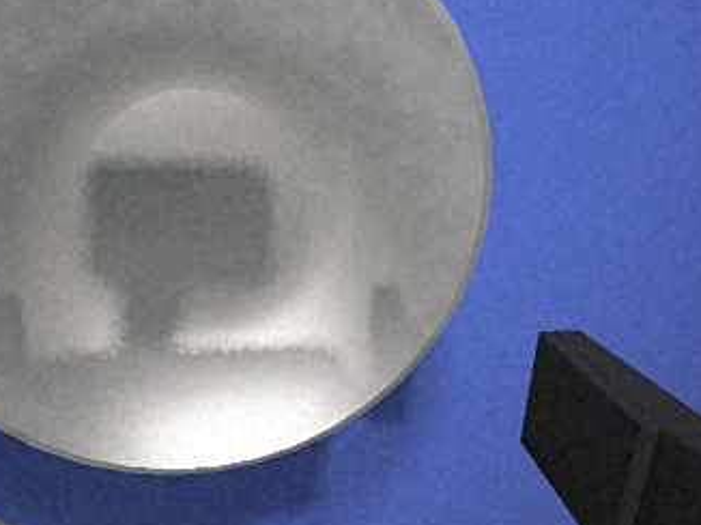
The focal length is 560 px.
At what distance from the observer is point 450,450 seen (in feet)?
0.990

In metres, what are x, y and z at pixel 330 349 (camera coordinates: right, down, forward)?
(-0.009, 0.036, 0.226)

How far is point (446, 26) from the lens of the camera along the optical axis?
16.6cm

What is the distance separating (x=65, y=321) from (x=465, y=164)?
152 millimetres

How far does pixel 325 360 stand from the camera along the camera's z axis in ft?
0.740

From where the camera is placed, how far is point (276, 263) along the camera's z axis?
0.718 feet

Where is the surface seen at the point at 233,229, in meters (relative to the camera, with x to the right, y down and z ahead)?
(-0.044, -0.012, 0.207)

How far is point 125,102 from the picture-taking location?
0.178m

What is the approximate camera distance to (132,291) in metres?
0.204

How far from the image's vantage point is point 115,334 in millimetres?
205

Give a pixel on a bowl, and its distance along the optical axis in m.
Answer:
(166, 171), 0.191 m

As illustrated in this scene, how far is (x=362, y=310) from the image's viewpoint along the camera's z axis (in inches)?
8.82
